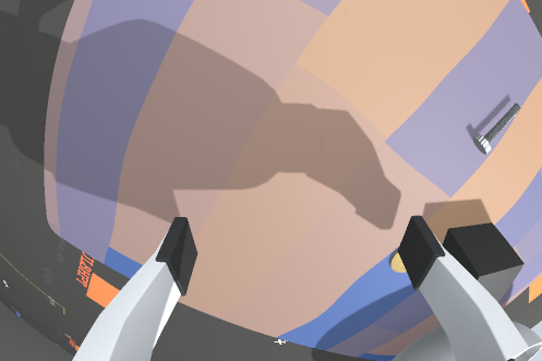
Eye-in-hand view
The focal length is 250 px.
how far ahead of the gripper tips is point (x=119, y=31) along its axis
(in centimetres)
Around 1.8 centimetres forward.
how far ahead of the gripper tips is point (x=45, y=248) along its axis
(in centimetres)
Around 2.0 centimetres forward.
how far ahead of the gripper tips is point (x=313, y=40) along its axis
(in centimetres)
Around 1.5 centimetres forward.
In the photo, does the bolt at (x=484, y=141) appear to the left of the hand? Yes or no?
No
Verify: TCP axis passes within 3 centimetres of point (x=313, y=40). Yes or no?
No
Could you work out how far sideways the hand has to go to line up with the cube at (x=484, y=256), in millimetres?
I'd say 94 millimetres right.
